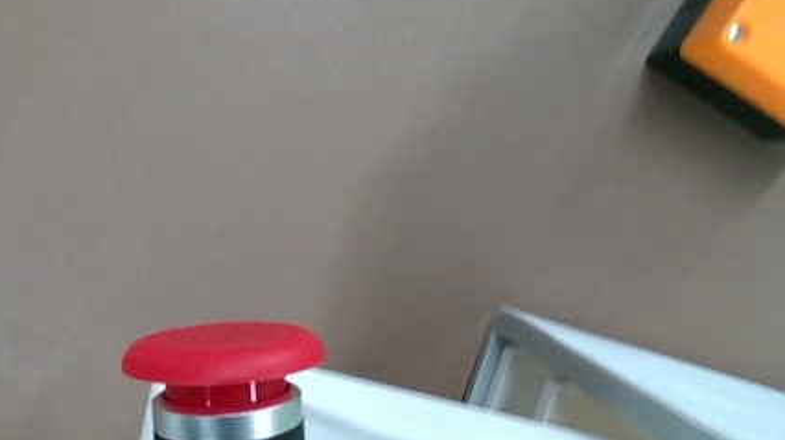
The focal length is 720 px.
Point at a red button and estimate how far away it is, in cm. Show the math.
Position in the image: (223, 356)
Endpoints: (128, 372), (317, 364)
Size in the image = sqrt((317 - 128)^2 + (372 - 364)^2) = 189 px
True size ≈ 3.6 cm
Depth = focal length * true size / size in the image = 720 * 3.6 / 189 = 13.7 cm
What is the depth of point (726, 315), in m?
0.37
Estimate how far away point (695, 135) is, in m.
0.35
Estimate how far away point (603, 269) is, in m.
0.36
